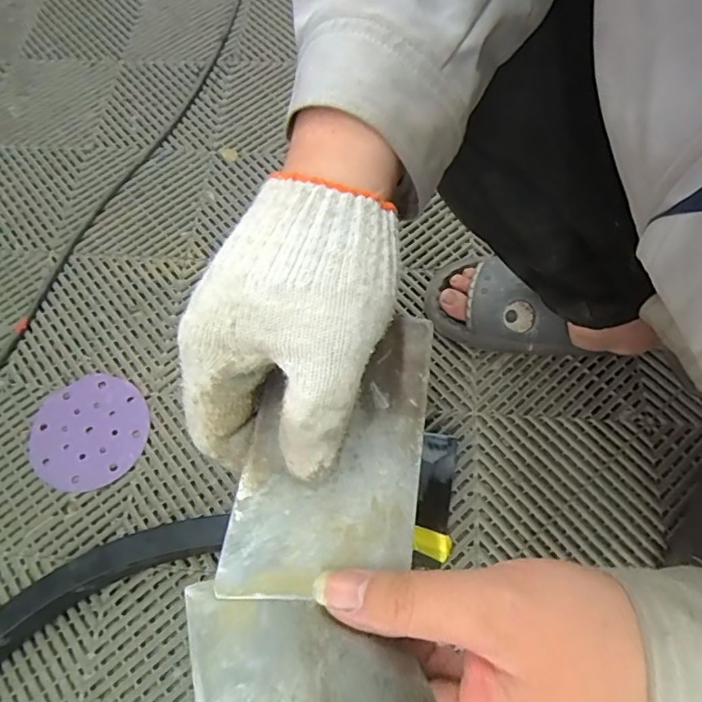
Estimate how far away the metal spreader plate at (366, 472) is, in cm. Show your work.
Opposite edges: (427, 321), (218, 598)
Actual span ≈ 15.3 cm
Apparent span = √((427 − 218)² + (598 − 321)²) = 347 px
Focal length ≈ 530 px
Distance from the camera = focal length × actual span / apparent span = 530 × 15.3 / 347 = 23.4 cm
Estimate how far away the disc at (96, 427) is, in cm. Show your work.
Opposite edges: (29, 433), (149, 433)
Actual span ≈ 14.7 cm
Apparent span = 149 − 29 = 120 px
Distance from the camera = focal length × actual span / apparent span = 530 × 14.7 / 120 = 64.9 cm
